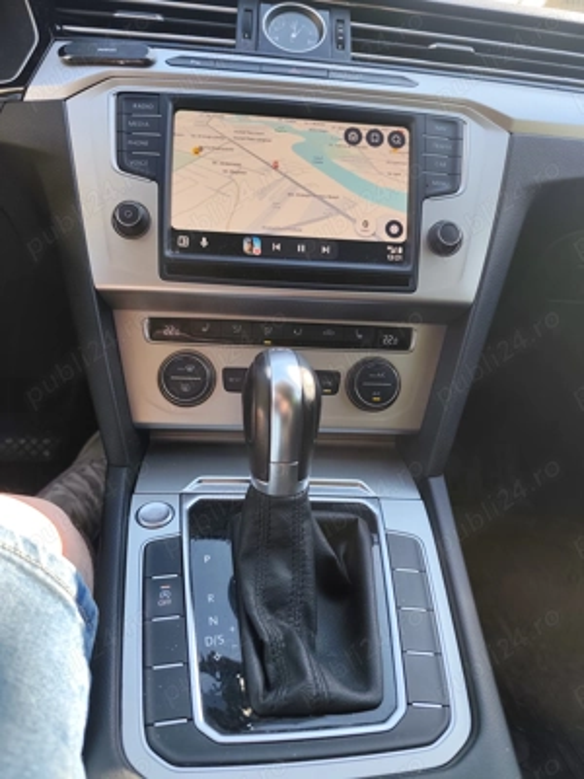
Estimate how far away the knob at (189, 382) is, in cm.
38.4
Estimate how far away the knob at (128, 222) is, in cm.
36.4
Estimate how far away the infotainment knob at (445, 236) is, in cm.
38.2
